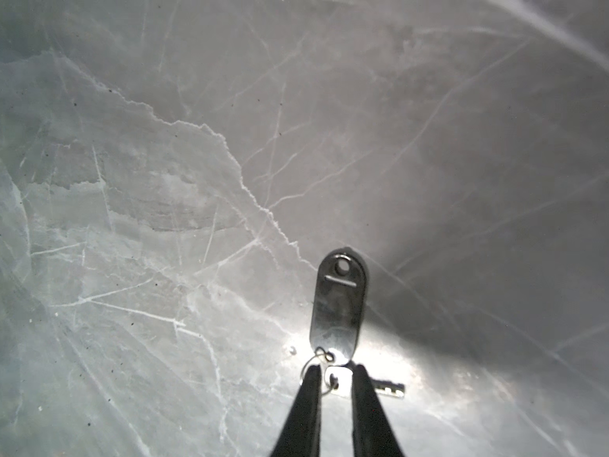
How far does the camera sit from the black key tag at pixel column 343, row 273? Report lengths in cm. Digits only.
11.6

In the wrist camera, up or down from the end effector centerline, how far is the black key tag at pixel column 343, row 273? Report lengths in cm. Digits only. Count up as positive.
1.8

